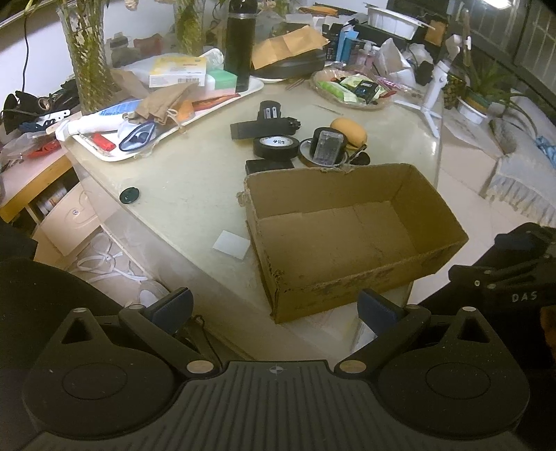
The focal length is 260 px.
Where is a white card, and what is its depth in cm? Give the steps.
Pixel: (231, 245)
Opposite edges: (217, 238), (247, 251)
Apparent size = √((247 − 217)² + (251 − 238)²) = 33 px
True size ≈ 3.9 cm
Distance from the camera = focal length × true size / apparent size = 260 × 3.9 / 33 = 30.7 cm
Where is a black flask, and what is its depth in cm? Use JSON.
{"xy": [240, 45], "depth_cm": 45.6}
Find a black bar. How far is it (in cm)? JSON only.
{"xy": [257, 129], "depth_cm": 38.7}
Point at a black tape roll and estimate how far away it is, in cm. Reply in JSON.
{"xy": [276, 146], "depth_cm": 40.0}
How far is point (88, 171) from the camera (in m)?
0.349
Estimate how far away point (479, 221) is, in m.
1.075
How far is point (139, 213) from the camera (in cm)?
30.8
